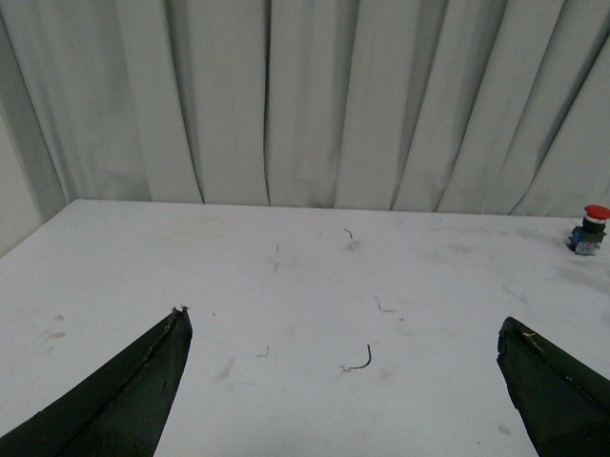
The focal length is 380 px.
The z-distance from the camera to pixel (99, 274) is 522 mm.
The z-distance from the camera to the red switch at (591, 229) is 589 mm.
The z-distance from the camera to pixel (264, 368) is 396 mm.
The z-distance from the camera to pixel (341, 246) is 604 mm.
